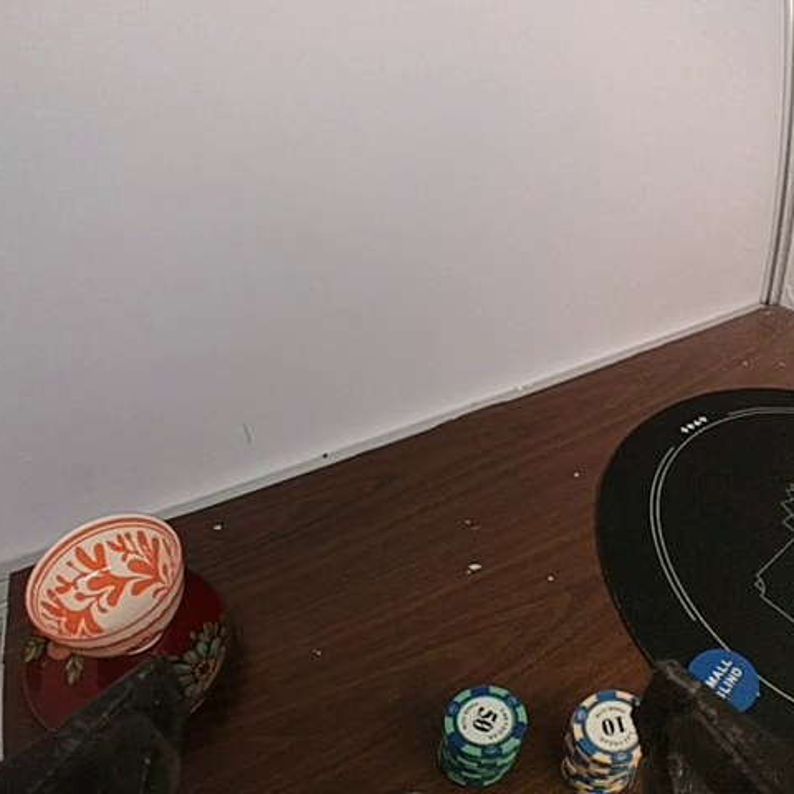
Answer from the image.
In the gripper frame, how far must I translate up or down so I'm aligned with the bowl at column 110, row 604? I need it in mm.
176 millimeters down
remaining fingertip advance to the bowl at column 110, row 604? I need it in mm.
189 millimeters
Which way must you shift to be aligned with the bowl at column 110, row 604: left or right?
Left
